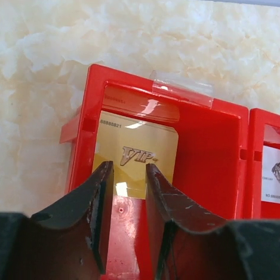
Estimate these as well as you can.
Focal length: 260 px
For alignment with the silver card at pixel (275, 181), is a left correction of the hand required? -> nope
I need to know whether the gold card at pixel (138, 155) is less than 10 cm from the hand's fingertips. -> yep
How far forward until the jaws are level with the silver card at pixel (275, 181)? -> 0.051 m
